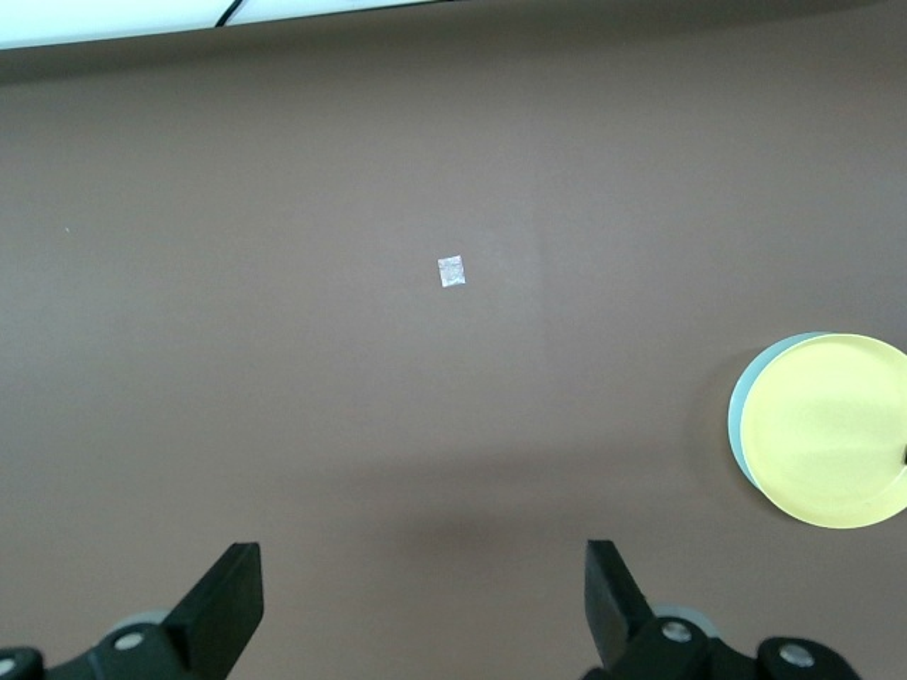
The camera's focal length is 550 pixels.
camera depth of the small pale scrap near column 451, row 265 - 0.56m.
offset from gripper axis to the small pale scrap near column 451, row 265 - Right 0.00m, then up 0.11m.
